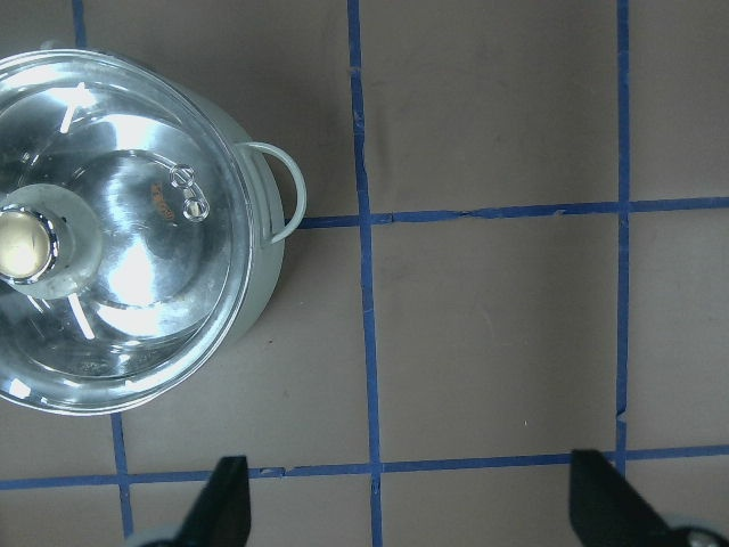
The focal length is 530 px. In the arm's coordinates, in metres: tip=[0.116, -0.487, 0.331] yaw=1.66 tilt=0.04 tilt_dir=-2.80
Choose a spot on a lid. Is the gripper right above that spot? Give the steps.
Lid: pixel (128, 234)
Going straight down, the gripper lands at: (384, 316)
Error right in the picture ≈ -0.208 m
Error up in the picture ≈ 0.080 m
Picture right, in the arm's axes = (cos(yaw), sin(yaw)) = (cos(1.66), sin(1.66)) = (-0.089, 0.996)
Picture up, in the arm's axes = (-sin(yaw), cos(yaw)) = (-0.996, -0.089)
Move = error right × picture right + error up × picture up = -0.208 × (-0.089, 0.996) + 0.080 × (-0.996, -0.089) = (-0.061, -0.214) m
Target = tip + move = (0.116, -0.487) + (-0.061, -0.214) = (0.055, -0.701) m
Length of the move = √((-0.061)² + (-0.214)²) = 0.223 m
Lined up (within 0.02 m)? 0.223 ≥ 0.02, so no
